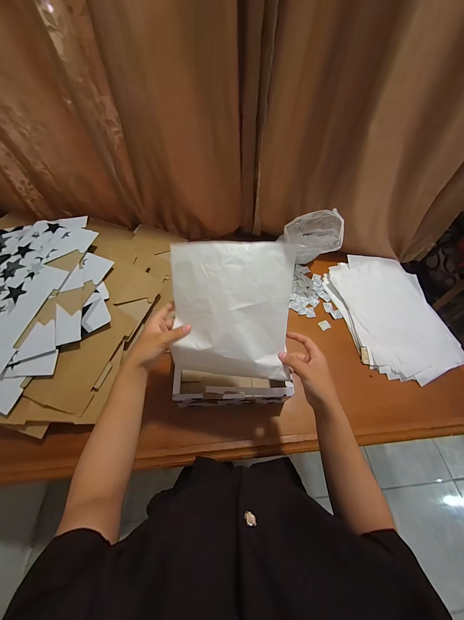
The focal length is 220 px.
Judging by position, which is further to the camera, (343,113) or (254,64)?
(343,113)

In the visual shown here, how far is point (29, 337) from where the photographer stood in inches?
20.43

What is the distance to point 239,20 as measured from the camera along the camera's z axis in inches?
17.18

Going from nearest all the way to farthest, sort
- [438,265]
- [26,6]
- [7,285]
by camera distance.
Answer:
1. [26,6]
2. [7,285]
3. [438,265]

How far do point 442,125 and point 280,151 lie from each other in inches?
15.42

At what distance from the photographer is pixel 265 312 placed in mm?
375

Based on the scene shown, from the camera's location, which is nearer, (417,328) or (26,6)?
(26,6)

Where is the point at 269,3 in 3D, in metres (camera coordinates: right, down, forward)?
(0.065, -0.532, 0.390)

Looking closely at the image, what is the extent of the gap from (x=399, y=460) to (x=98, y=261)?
1.65 metres

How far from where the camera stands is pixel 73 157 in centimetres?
64.4

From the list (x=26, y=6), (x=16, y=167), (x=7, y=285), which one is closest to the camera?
(x=26, y=6)

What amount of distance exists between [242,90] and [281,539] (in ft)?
2.60

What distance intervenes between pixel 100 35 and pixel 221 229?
0.54 meters

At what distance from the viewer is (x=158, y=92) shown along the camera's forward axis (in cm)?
50.4

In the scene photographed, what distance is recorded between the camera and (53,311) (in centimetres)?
54.8

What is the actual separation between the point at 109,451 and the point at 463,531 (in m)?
1.53

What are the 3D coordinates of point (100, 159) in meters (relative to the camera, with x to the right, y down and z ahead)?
(-0.380, -0.434, 0.647)

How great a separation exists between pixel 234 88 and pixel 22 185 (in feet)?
2.34

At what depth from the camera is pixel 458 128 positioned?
55.1 centimetres

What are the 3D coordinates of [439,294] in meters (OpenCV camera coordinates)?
(1.012, -0.075, 1.094)

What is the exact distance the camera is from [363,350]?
66.2 cm

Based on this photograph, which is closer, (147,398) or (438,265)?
(147,398)

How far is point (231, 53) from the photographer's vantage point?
0.46 meters
